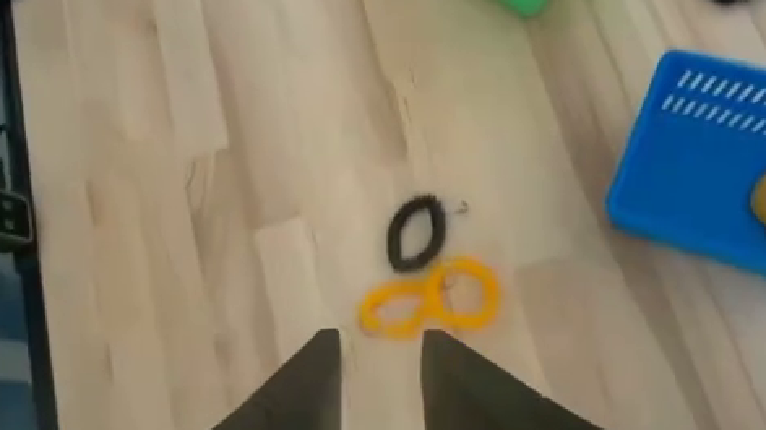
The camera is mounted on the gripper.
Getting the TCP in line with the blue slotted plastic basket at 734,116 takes 0.253 metres to the right and 0.026 metres up.
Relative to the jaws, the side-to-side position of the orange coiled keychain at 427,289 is 0.057 metres to the right.
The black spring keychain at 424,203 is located 0.297 metres from the end effector's fingertips.
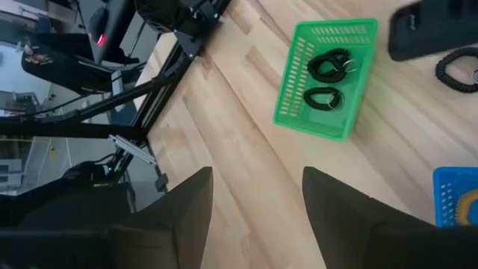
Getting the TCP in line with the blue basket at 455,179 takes 0.229 metres to the right and 0.081 metres down.
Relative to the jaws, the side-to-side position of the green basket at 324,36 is 0.117 metres to the right.
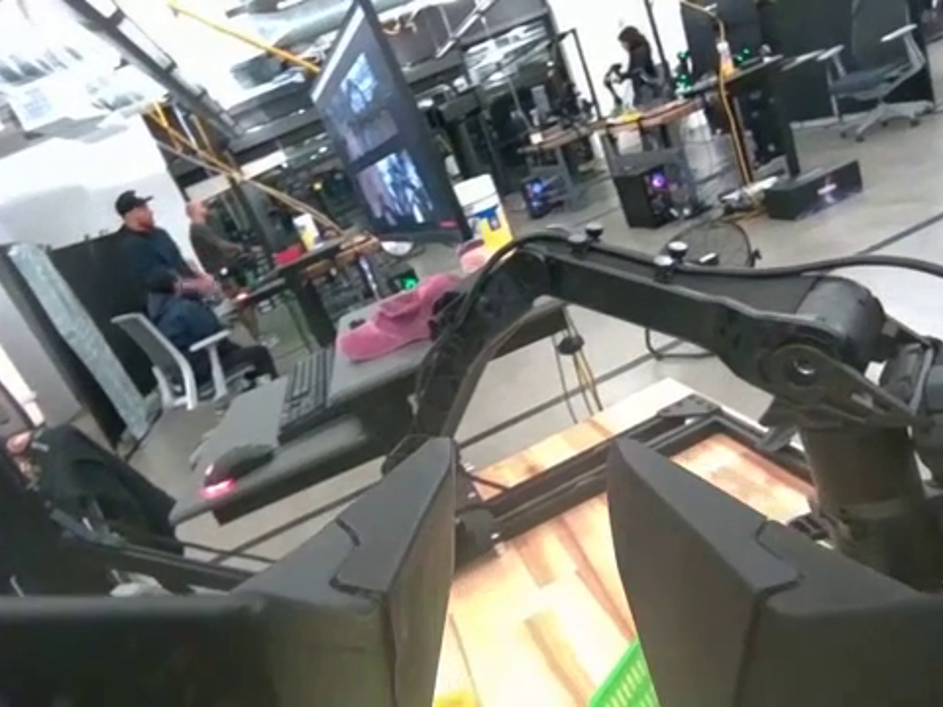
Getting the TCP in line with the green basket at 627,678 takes 0.103 metres to the right and 0.339 metres down.
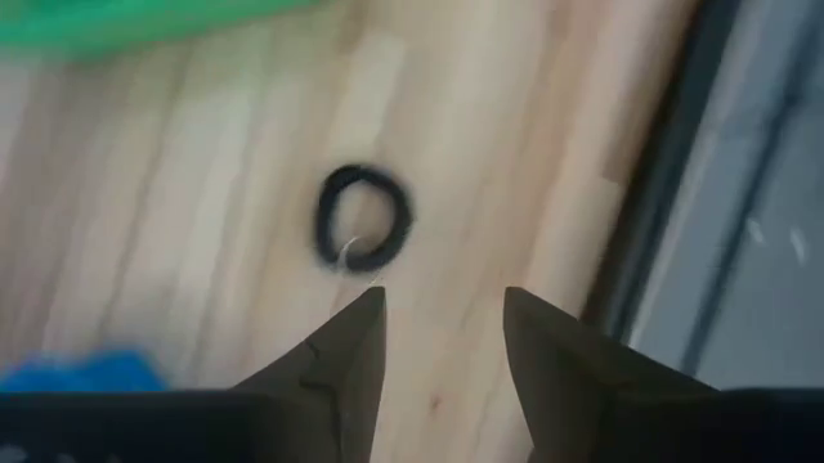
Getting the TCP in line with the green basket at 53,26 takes 0.121 metres to the left and 0.071 metres up.
